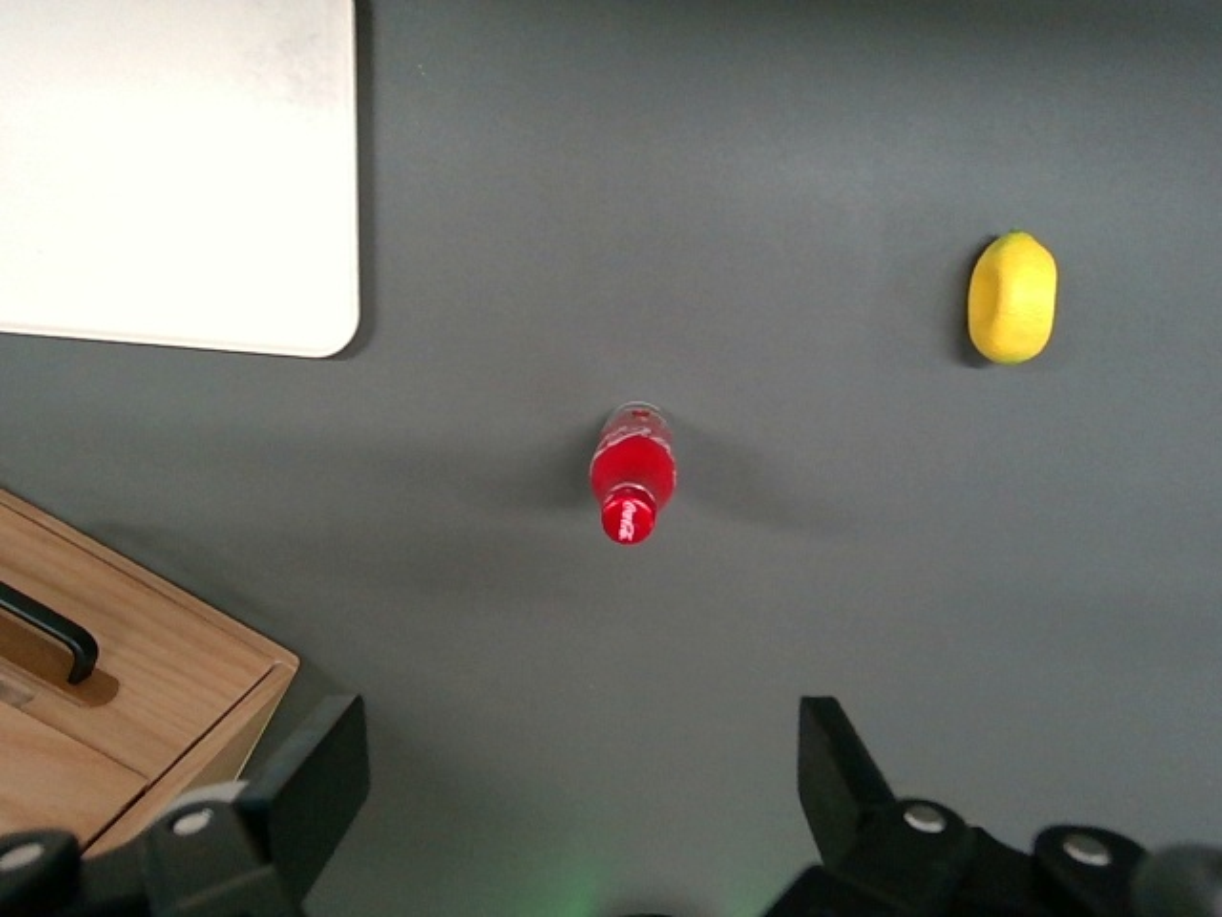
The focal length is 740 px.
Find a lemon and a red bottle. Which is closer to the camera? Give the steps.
Lemon: at (1011, 298), depth: about 46.9 cm
Red bottle: at (632, 474), depth: about 40.6 cm
Comparison: 40.6 < 46.9
Closer to the camera: red bottle
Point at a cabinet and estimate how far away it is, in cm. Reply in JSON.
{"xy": [153, 669], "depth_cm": 52.4}
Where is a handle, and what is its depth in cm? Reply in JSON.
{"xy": [69, 633], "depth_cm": 47.1}
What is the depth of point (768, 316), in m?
0.528
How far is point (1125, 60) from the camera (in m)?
0.476
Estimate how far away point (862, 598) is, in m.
0.581
